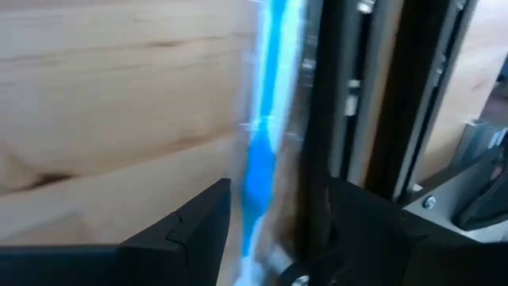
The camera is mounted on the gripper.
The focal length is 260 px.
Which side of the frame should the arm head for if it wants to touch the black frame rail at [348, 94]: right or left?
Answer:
right
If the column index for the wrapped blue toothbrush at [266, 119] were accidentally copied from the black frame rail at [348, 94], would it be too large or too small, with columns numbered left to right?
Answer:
too large
